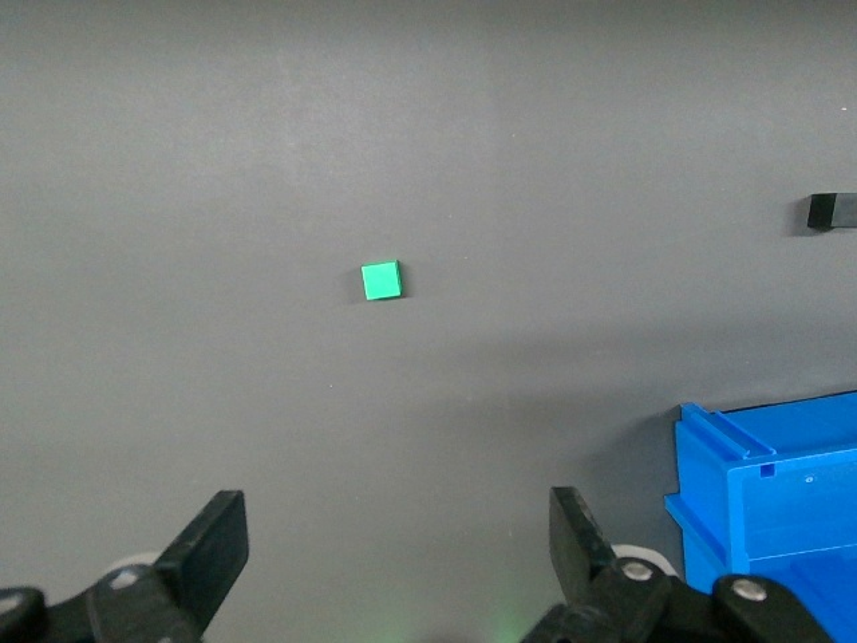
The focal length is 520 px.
Q1. Edge to edge, how wide is the green cube at 382,281? Answer in centimeters.
A1. 3.6 centimeters.

